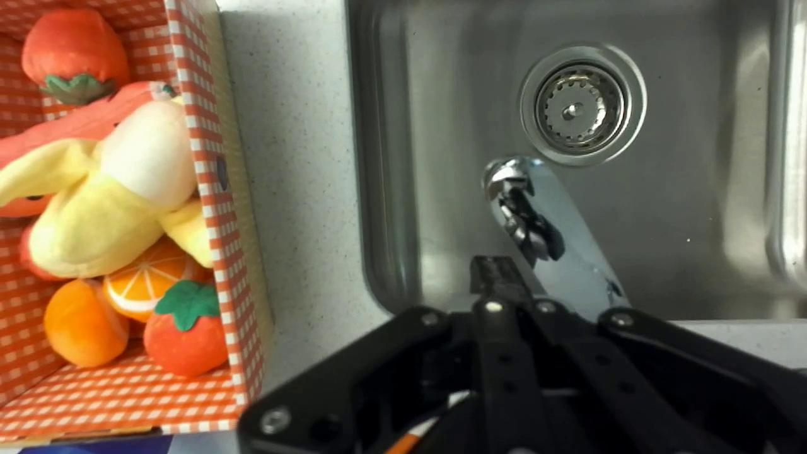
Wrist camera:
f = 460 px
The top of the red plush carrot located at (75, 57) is 2.4 inches above the countertop.
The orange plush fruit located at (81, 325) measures 1.7 inches across.
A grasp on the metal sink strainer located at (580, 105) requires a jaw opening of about 4.5 inches.
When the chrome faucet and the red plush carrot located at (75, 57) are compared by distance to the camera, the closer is the chrome faucet.
